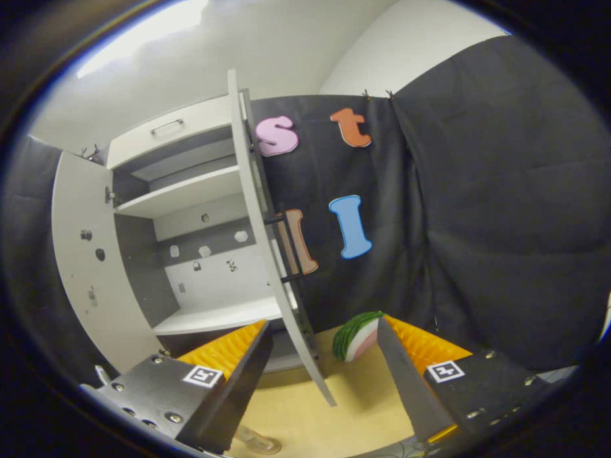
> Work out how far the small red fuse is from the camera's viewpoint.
The camera can't see the small red fuse from here.
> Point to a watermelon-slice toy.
(356,334)
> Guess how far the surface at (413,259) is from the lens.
It's 0.992 m away.
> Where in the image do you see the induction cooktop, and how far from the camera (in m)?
The camera can't see the induction cooktop from here.
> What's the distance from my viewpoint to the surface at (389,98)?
Maybe 1.026 m.
